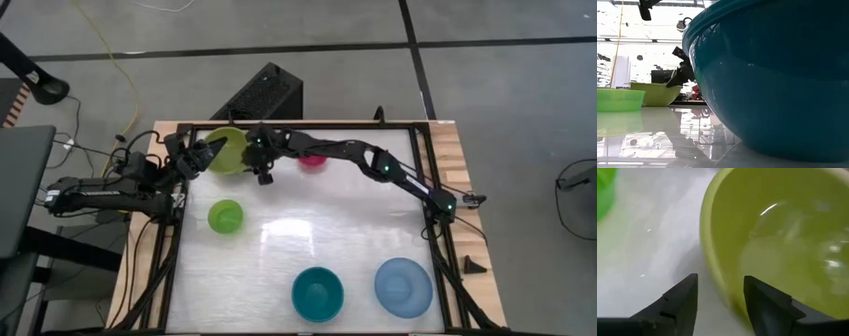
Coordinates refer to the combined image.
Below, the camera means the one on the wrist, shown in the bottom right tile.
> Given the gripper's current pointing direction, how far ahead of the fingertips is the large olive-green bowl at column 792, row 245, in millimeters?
82 millimeters
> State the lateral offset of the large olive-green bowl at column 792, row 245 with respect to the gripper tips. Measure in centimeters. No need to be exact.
right by 8 centimeters
